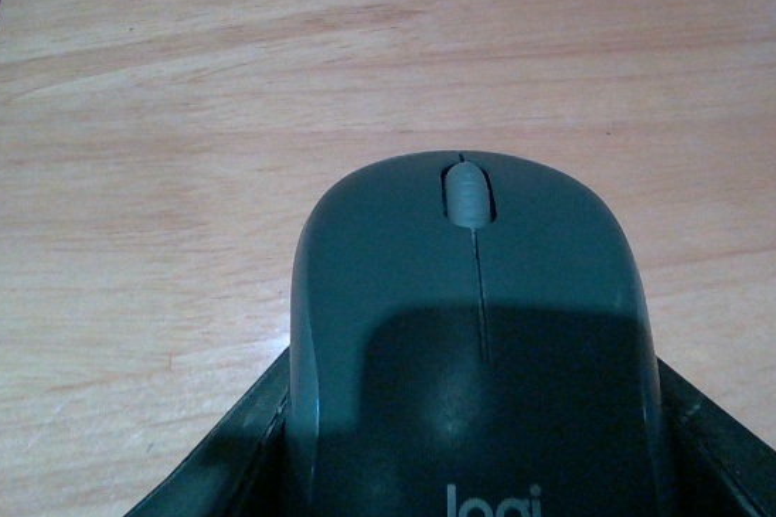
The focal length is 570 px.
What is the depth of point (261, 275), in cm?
12.0
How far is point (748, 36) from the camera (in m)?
0.163
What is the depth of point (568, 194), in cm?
9.5
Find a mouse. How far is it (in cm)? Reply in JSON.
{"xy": [475, 411], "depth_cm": 7.1}
